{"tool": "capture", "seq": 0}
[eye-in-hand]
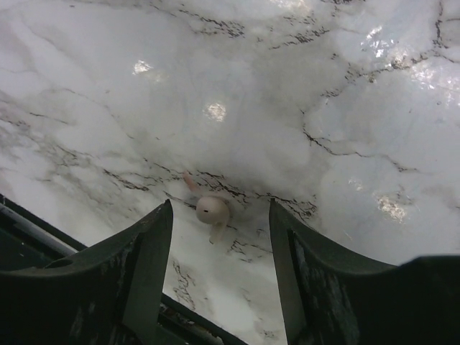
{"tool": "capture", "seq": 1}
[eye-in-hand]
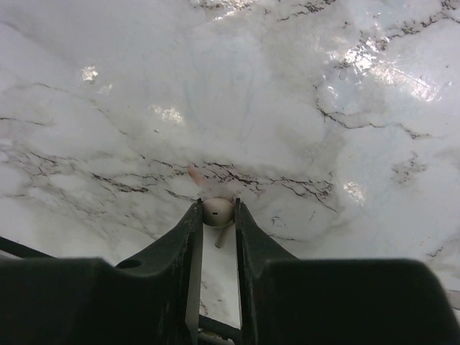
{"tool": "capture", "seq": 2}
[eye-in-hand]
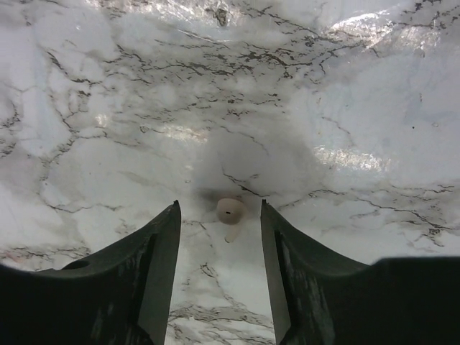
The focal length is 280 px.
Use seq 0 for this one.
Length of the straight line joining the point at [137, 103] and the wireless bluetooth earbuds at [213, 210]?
about 2.7 inches
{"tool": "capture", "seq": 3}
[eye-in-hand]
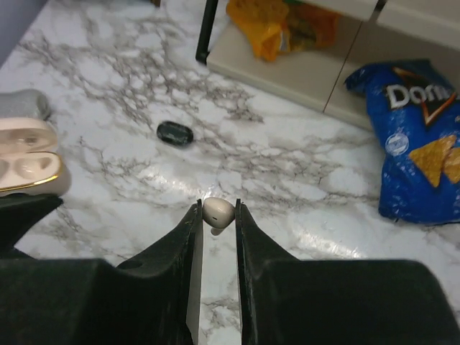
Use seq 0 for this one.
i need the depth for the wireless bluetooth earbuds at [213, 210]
about 5.9 inches
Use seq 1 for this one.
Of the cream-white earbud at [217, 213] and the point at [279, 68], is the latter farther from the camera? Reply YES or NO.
NO
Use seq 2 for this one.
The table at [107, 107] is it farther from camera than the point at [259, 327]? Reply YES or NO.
NO
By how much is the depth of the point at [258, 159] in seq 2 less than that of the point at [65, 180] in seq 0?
1.1 inches
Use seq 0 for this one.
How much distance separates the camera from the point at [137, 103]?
about 5.9 inches
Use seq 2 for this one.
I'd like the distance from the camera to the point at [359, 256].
about 6.7 inches
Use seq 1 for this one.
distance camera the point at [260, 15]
about 4.6 inches
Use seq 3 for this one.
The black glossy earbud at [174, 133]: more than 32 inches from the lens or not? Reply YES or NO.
NO
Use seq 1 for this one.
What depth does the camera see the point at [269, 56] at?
about 4.8 inches
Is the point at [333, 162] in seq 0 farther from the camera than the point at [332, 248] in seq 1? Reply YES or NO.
NO
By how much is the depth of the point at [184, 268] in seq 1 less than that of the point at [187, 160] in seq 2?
3.2 inches
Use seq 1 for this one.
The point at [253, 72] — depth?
about 4.9 inches
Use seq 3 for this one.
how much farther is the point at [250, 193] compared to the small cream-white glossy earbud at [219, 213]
about 13.2 inches
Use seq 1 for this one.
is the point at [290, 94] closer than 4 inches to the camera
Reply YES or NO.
NO
